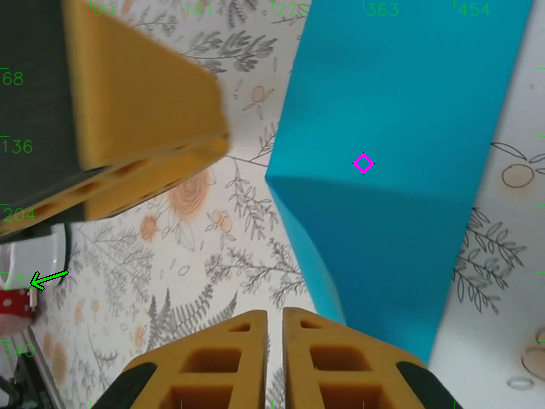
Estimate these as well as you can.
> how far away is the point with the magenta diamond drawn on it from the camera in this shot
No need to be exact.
14 cm
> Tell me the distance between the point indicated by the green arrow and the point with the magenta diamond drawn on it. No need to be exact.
36 cm
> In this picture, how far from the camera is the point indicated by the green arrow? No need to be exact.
34 cm
